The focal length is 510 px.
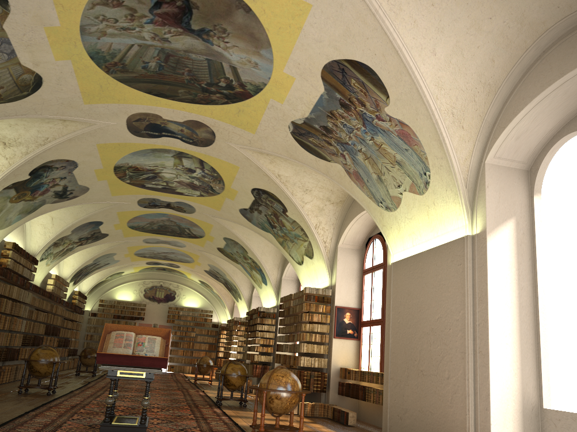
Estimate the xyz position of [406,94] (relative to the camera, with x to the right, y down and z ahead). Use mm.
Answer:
(2073, -2137, 9021)

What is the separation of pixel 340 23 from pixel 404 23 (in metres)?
1.10

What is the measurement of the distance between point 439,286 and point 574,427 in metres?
3.23

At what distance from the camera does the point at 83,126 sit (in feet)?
44.9

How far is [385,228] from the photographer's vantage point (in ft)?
39.9

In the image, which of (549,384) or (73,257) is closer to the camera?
(549,384)

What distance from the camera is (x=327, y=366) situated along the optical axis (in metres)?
15.5

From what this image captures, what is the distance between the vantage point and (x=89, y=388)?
1830 centimetres

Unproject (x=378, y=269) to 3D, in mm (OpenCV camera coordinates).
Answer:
(2682, 1599, 15119)

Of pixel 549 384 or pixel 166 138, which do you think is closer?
pixel 549 384

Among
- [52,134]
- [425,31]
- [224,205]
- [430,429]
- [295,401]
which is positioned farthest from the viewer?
[224,205]

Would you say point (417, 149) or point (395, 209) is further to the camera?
point (395, 209)

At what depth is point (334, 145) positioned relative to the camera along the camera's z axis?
11864mm

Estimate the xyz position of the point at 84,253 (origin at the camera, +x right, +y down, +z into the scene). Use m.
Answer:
(-11.53, 2.13, 28.73)

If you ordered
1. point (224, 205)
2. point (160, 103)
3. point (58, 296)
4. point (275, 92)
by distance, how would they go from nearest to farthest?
point (275, 92) < point (160, 103) < point (224, 205) < point (58, 296)

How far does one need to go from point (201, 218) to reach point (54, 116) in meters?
10.4

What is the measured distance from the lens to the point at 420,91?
343 inches

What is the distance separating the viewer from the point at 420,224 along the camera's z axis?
1071 cm

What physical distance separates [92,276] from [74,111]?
85.2 ft

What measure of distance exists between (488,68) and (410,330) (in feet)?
17.8

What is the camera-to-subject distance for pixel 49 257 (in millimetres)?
23463

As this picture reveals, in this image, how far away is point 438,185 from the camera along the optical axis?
9736 mm

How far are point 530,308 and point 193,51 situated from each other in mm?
8015
